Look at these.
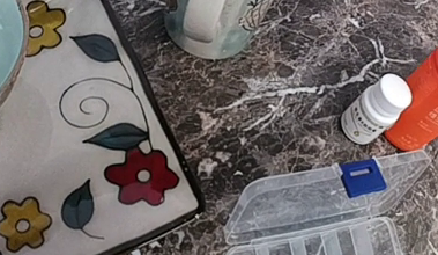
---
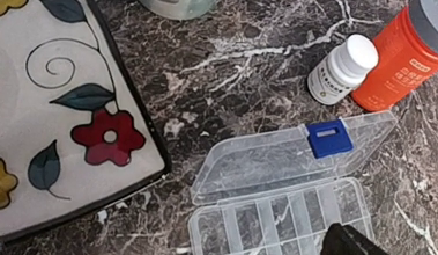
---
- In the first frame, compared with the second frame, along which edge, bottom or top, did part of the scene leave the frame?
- Bottom
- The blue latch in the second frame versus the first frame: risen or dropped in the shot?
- Risen
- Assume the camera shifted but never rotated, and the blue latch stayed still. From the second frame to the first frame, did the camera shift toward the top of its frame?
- Yes
